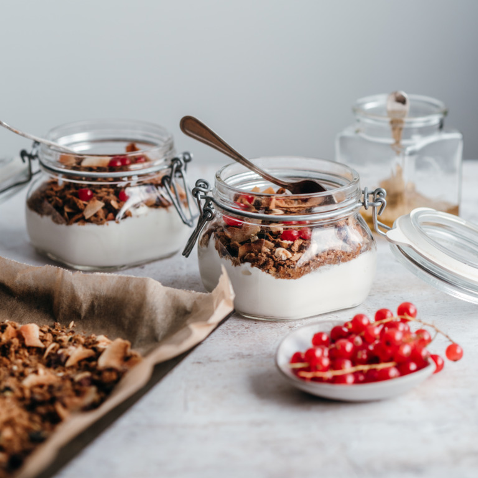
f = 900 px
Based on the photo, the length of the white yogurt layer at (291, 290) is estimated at 99 mm.
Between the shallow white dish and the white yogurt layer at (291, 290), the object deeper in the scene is the white yogurt layer.
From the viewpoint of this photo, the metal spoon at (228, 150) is 551 mm away.
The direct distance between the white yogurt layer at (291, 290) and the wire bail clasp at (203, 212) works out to 80 mm.
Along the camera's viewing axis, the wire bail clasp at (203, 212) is 563 mm out.
